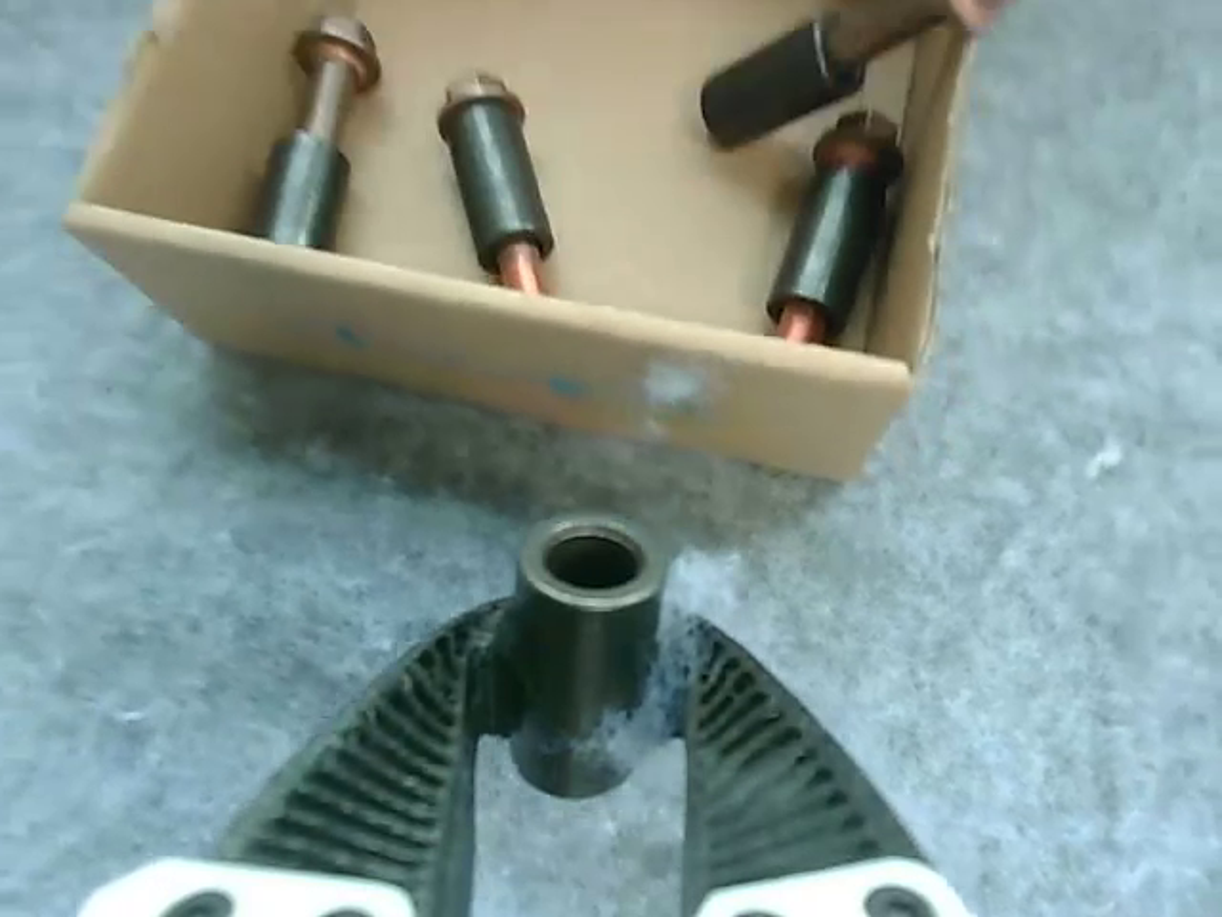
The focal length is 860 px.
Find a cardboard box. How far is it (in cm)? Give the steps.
Pixel: (655, 348)
Opposite edges: (117, 101), (934, 261)
Span in the image = sqrt((934 - 117)^2 + (261 - 101)^2) = 833 px
Real span ≈ 15.0 cm
Depth = focal length * real span / span in the image = 860 * 15.0 / 833 = 15.5 cm
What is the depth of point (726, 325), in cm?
19.4
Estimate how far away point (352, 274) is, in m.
0.146
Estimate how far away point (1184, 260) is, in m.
0.195
